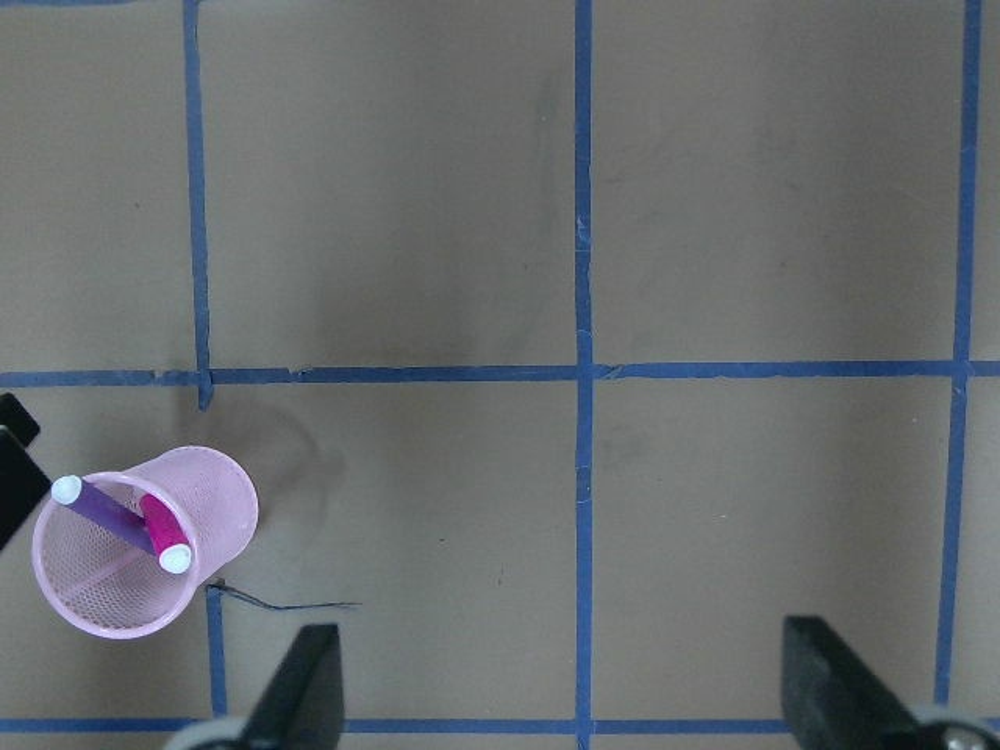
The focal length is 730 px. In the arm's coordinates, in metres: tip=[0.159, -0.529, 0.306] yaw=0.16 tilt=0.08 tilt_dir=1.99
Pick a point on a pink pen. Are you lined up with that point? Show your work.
Pink pen: at (172, 547)
Going straight down, the gripper lands at: (534, 449)
Gap right in the image: about -0.190 m
Gap up in the image: about -0.034 m
Image right, in the arm's axes = (cos(yaw), sin(yaw)) = (cos(0.16), sin(0.16)) = (0.987, 0.159)
Image up, in the arm's axes = (-sin(yaw), cos(yaw)) = (-0.159, 0.987)
Move = gap right * image right + gap up * image up = -0.190 * (0.987, 0.159) + (-0.034) * (-0.159, 0.987) = (-0.182, -0.064) m
Goal = tip + move = (0.159, -0.529) + (-0.182, -0.064) = (-0.023, -0.593) m
Length of the move = sqrt((-0.182)^2 + (-0.064)^2) = 0.193 m
Lined up (within 0.02 m)? 0.193 >= 0.02, so no
